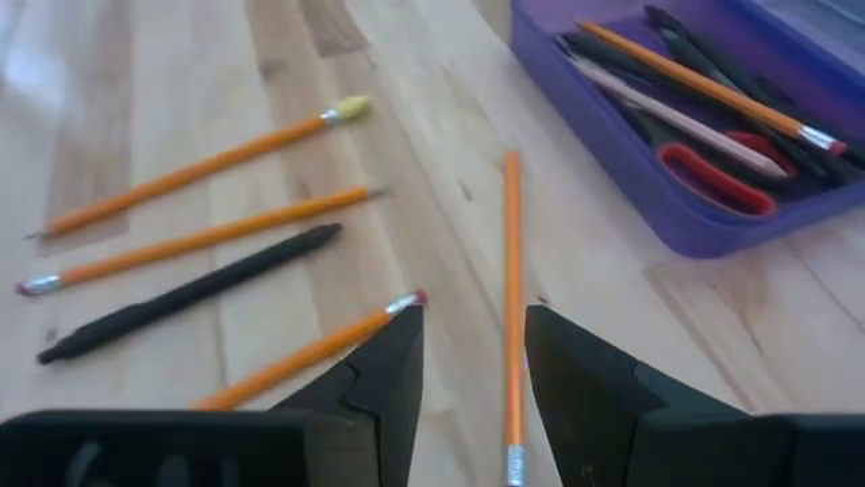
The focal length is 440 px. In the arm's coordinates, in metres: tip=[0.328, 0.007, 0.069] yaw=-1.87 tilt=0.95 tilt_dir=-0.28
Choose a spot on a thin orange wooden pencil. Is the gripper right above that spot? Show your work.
Thin orange wooden pencil: pixel (515, 426)
Where the gripper would land: (465, 407)
Offset right in the picture ≈ 0.019 m
Offset up in the picture ≈ -0.009 m
Picture right, in the arm's axes = (cos(yaw), sin(yaw)) = (cos(-1.87), sin(-1.87)) = (-0.295, -0.956)
Picture up, in the arm's axes = (-sin(yaw), cos(yaw)) = (0.956, -0.295)
Move = offset right × picture right + offset up × picture up = 0.019 × (-0.295, -0.956) + (-0.009) × (0.956, -0.295) = (-0.014, -0.016) m
New position = tip + move = (0.328, 0.007) + (-0.014, -0.016) = (0.314, -0.009) m
Distance to move = √((-0.014)² + (-0.016)²) = 0.021 m
Lined up (within 0.02 m)? 0.021 ≥ 0.02, so no
